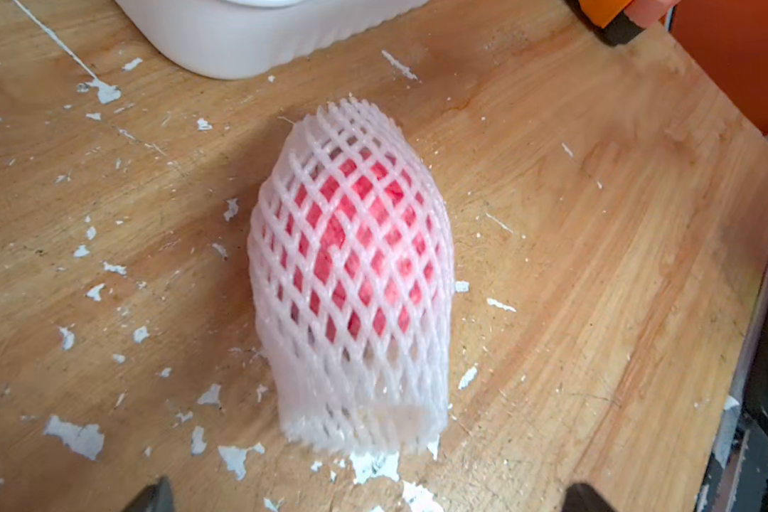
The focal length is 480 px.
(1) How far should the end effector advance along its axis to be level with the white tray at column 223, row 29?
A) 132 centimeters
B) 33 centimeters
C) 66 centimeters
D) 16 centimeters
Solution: D) 16 centimeters
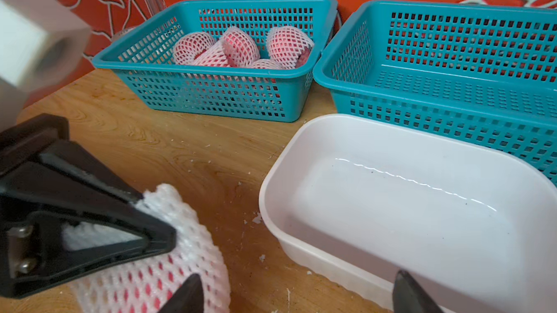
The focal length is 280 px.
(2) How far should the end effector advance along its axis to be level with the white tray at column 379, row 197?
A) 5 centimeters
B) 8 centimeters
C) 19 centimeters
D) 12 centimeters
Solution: C) 19 centimeters
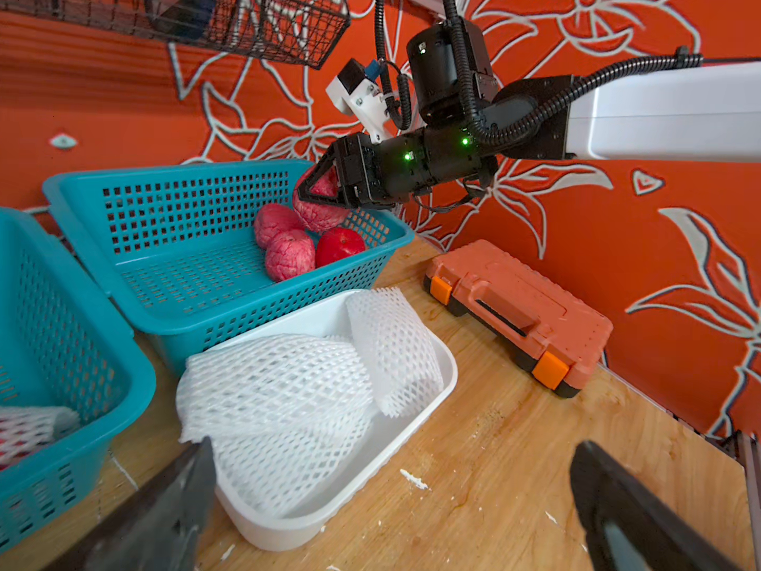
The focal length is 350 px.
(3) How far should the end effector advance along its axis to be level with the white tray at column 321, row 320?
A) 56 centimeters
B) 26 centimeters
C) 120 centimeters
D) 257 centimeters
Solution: B) 26 centimeters
